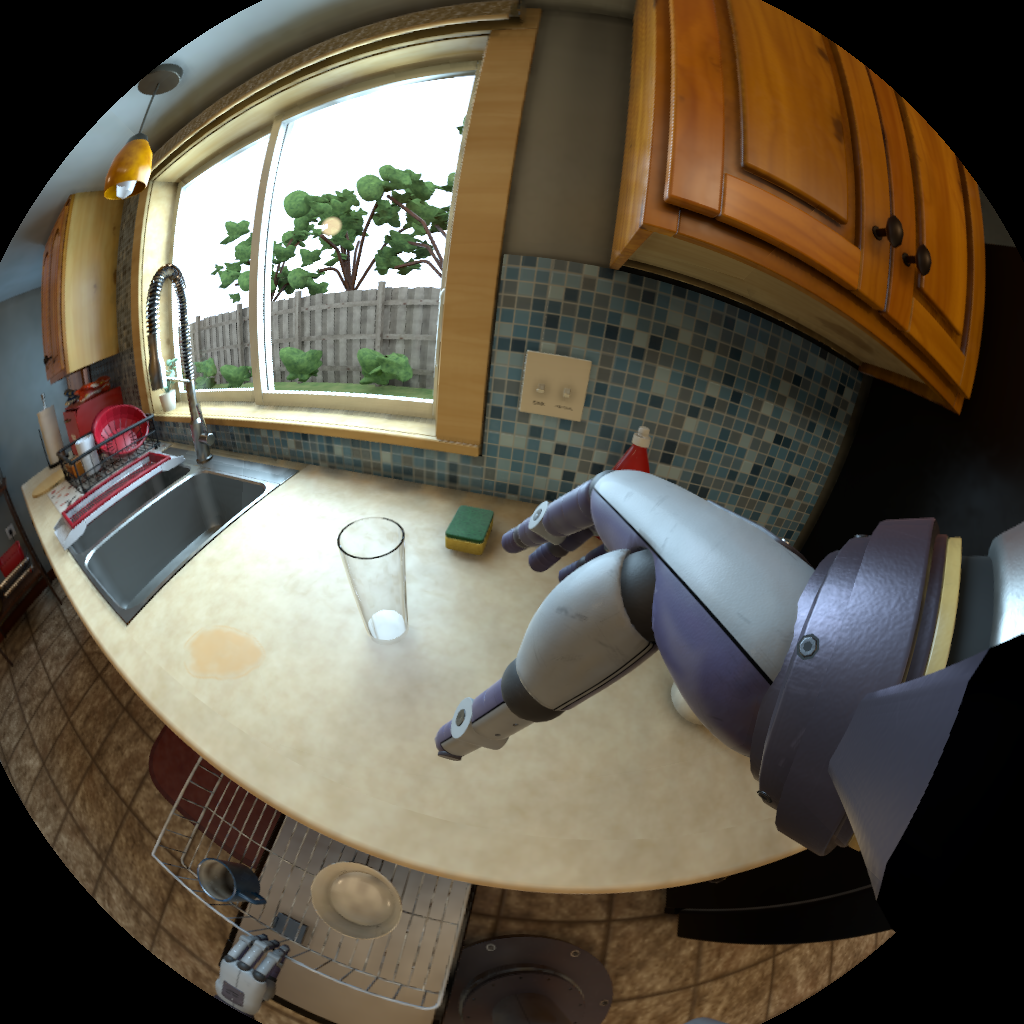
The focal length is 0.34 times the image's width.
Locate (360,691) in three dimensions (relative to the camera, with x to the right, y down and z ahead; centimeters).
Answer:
(-17.1, 20.3, 32.5)

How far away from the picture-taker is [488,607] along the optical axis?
18.33 inches

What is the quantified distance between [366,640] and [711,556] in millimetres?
424

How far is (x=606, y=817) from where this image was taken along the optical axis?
0.762 feet

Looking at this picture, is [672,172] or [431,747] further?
[431,747]

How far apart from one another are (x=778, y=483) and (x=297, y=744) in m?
0.929

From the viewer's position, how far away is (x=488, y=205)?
1.377 ft

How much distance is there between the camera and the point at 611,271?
462 mm

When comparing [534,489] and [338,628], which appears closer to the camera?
[338,628]

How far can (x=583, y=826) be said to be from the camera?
0.225 m

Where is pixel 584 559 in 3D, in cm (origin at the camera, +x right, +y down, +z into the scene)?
(4.6, 3.0, 21.3)

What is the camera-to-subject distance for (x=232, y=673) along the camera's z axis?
0.292 metres

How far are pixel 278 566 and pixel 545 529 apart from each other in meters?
0.493

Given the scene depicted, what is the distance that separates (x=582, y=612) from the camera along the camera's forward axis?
8.1 cm

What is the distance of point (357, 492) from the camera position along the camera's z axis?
0.676 metres

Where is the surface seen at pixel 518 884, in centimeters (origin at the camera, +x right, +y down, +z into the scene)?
(0.6, 32.6, 17.2)

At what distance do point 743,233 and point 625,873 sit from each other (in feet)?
2.006

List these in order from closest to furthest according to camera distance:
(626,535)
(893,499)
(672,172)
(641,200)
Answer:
1. (626,535)
2. (672,172)
3. (641,200)
4. (893,499)

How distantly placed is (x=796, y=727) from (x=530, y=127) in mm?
771

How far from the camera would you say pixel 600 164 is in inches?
14.09

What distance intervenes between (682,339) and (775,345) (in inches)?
7.88

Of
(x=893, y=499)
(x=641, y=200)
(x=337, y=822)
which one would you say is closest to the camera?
(x=337, y=822)

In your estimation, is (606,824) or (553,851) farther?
(606,824)
